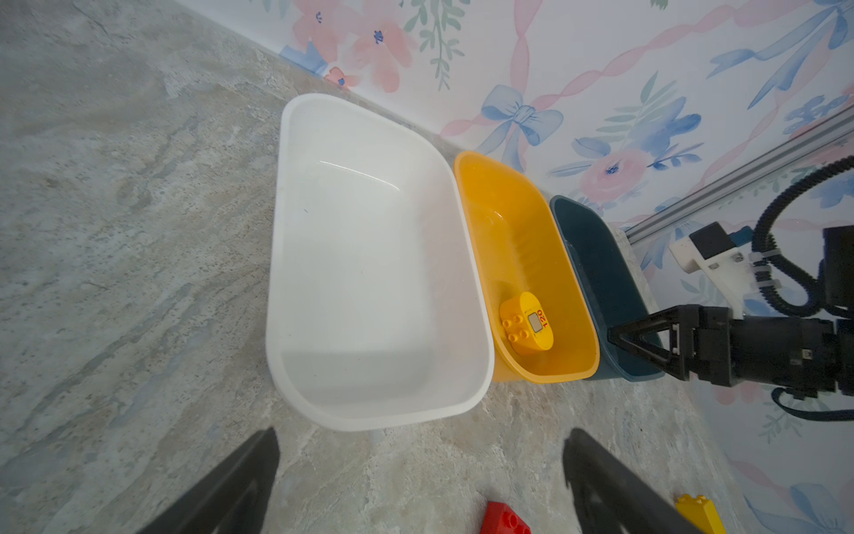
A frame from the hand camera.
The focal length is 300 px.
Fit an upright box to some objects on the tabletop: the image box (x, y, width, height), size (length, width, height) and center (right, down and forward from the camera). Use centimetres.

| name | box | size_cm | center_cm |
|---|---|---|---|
| white plastic bin | [266, 94, 228, 337] | [23.9, 16.3, 6.6] | [-4.3, -0.7, 25.1] |

